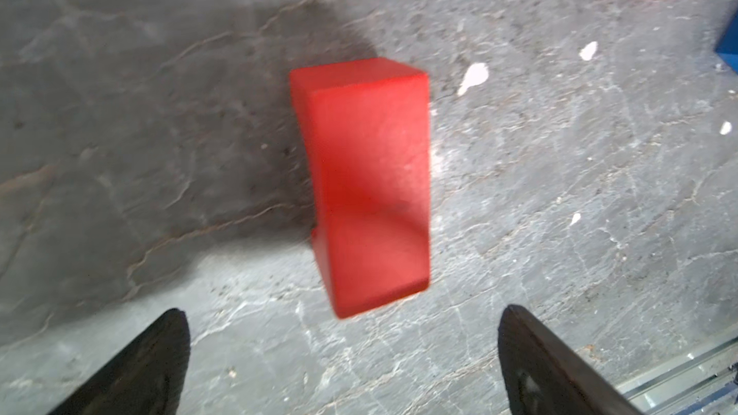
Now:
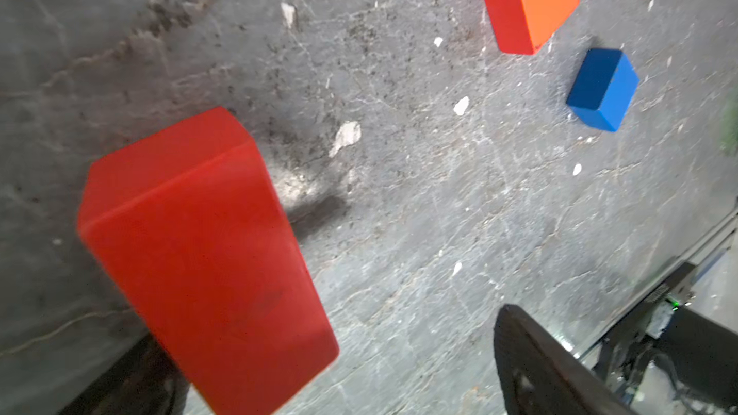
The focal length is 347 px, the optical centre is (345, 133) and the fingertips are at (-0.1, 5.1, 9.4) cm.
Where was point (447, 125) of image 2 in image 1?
[573, 70]
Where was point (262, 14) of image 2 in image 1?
out of view
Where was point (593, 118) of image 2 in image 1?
out of view
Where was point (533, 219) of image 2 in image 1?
[666, 179]
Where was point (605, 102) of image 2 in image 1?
out of view
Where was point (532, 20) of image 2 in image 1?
out of view
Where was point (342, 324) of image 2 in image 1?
[462, 252]
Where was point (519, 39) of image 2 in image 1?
out of view
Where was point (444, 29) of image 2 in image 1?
out of view
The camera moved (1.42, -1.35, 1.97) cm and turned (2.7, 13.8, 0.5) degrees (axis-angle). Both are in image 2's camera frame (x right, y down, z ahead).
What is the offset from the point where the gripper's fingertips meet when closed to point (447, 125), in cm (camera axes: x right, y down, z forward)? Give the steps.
Same point in image 1: (573, 70)
Lens distortion: small, but non-square pixels can throw off triangulation
Estimated depth ≈ 13.2 cm
Right of the camera = (x - centre x) × depth / focal length = (447 - 345) × 13.2 / 347 = 3.9 cm
Down from the camera = (y - centre y) × depth / focal length = (125 - 133) × 13.2 / 347 = -0.3 cm
Offset = (right, down, depth) - fingertips = (3.9, -0.3, 13.2) - (-0.1, 5.1, 9.4) = (4.0, -5.4, 3.8) cm
Would closing now pinch that exact spot? no
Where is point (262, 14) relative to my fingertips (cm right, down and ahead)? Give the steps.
Same point in image 1: out of view, so can't triangulate
Estimated depth ≈ 8.7 cm
Right of the camera ≈ -2.1 cm
Down from the camera ≈ -2.8 cm
Offset = (right, down, depth) - fingertips = (-2.1, -2.8, 8.7) - (-0.1, 5.1, 9.4) = (-2.0, -7.9, -0.7) cm
Would closing now pinch that exact spot? no
